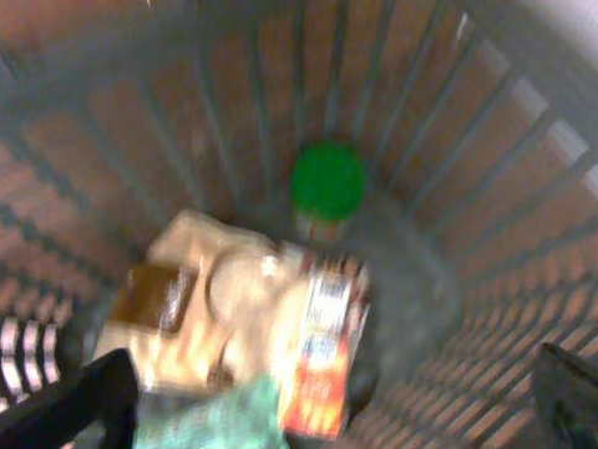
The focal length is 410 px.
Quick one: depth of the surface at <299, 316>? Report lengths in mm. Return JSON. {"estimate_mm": 387}
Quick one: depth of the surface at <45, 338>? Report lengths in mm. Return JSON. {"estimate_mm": 363}
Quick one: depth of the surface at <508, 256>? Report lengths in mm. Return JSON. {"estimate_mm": 320}
